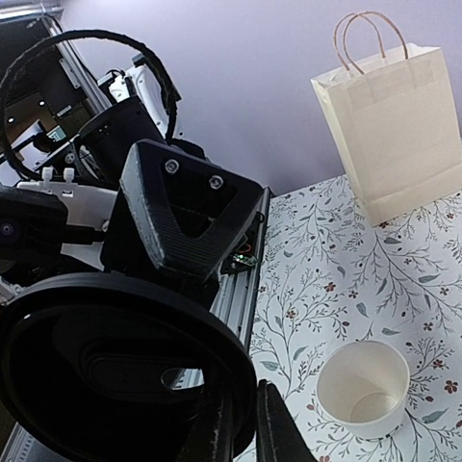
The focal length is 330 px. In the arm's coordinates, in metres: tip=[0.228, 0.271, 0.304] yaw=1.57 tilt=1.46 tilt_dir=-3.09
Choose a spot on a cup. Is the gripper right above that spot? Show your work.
Cup: pixel (365, 377)
Spot straight below the gripper: (243, 396)
Offset right in the image ≈ 0.033 m
Offset up in the image ≈ 0.128 m
Image right, in the arm's axes = (cos(yaw), sin(yaw)) = (cos(1.57), sin(1.57)) = (0.001, 1.000)
Image up, in the arm's axes = (-sin(yaw), cos(yaw)) = (-1.000, 0.001)
Move = offset right * image right + offset up * image up = 0.033 * (0.001, 1.000) + 0.128 * (-1.000, 0.001) = (-0.128, 0.033) m
New position = tip + move = (0.228, 0.271) + (-0.128, 0.033) = (0.100, 0.304) m
Length of the move = sqrt((-0.128)^2 + 0.033^2) = 0.132 m
Lined up (within 0.02 m)? 0.132 >= 0.02, so no
